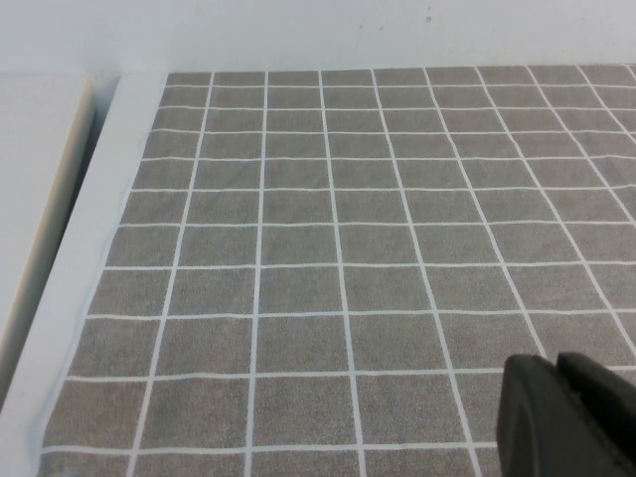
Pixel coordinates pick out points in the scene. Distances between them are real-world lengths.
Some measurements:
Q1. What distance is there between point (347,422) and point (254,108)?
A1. ~33.8 cm

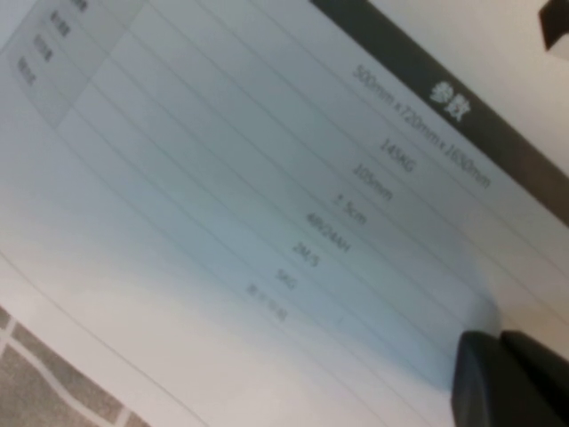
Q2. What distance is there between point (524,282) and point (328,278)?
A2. ~4.4 cm

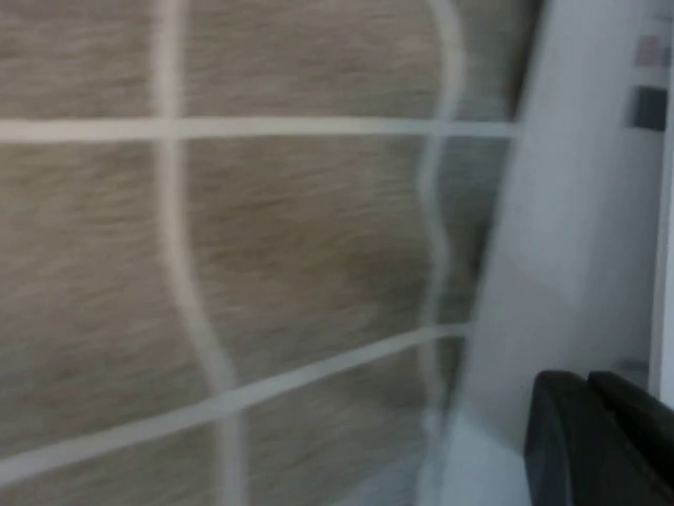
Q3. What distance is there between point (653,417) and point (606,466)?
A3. ~1.8 cm

